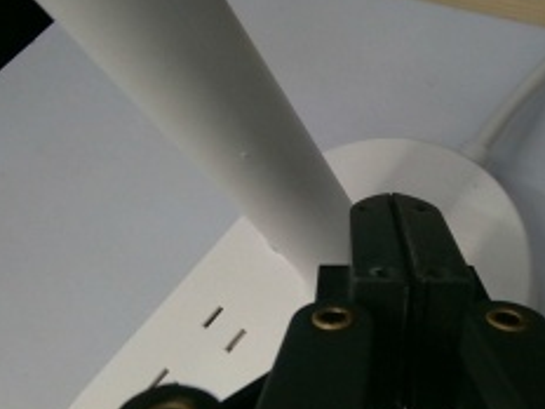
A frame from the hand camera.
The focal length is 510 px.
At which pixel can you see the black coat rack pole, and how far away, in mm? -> I can't answer that: there isn't a black coat rack pole in the photo.
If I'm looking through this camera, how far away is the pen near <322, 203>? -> I can't find the pen in this picture.
Point to the pole. -> <158, 57>
